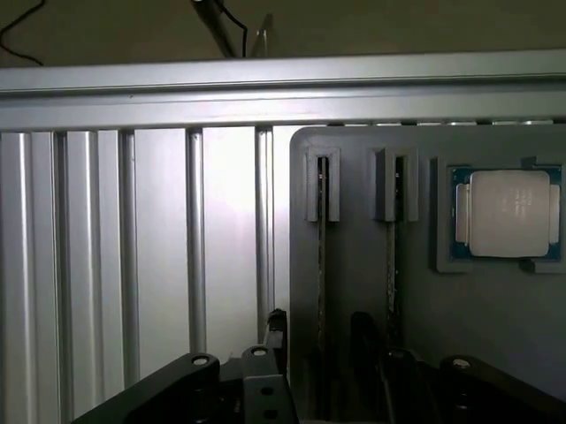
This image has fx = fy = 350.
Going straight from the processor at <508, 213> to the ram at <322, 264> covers 9.2 centimetres.
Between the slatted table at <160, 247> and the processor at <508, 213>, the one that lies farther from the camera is the slatted table.
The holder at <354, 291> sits 18.2 centimetres from the camera.
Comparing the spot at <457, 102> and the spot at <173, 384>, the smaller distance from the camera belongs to the spot at <173, 384>.
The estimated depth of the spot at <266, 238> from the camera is 19.5 centimetres.
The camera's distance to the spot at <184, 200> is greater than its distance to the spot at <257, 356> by 9.0 centimetres.
